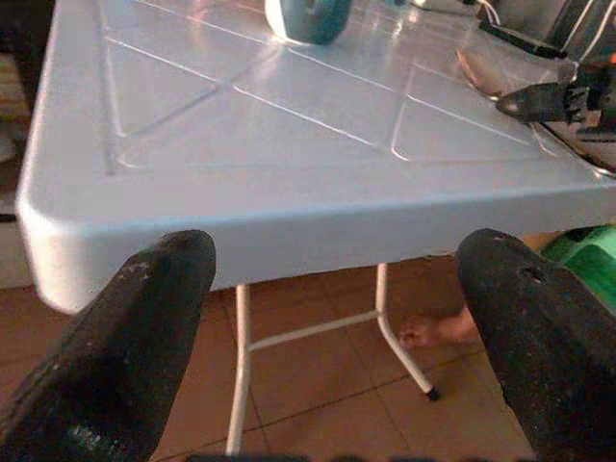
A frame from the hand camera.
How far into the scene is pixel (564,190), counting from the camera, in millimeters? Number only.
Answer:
245
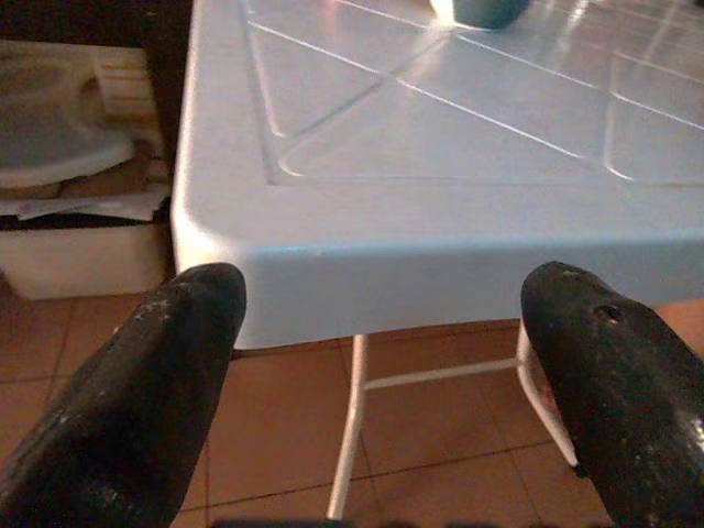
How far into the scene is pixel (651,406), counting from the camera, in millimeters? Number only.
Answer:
63
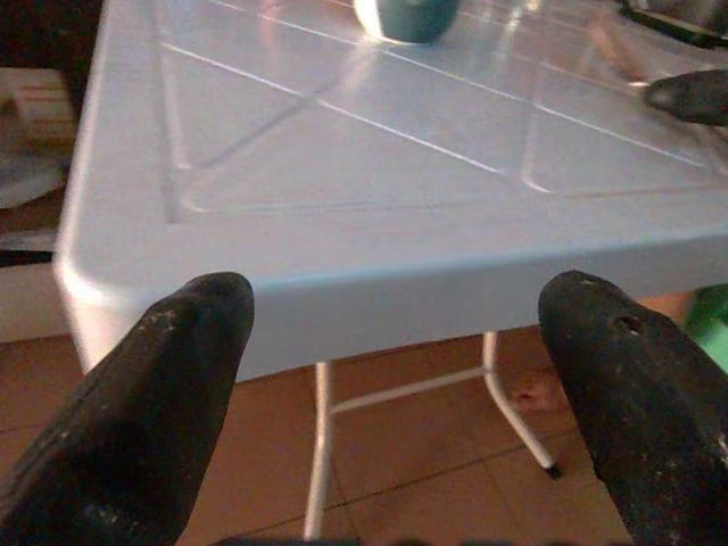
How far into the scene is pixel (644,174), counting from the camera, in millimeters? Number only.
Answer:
239
